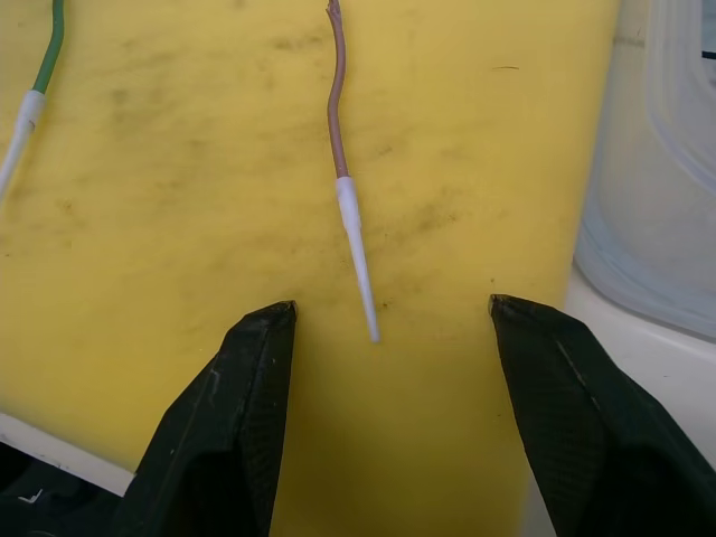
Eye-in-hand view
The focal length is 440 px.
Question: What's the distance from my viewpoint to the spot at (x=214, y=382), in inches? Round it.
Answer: Around 3 in

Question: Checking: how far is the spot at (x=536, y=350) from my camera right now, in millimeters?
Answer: Around 81 mm

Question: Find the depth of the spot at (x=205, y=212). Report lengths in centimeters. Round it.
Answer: Around 12 cm

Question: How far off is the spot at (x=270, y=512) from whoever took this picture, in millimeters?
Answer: Around 72 mm

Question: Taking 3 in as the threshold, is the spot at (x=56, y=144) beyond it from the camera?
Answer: Yes

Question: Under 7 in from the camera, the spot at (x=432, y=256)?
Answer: Yes

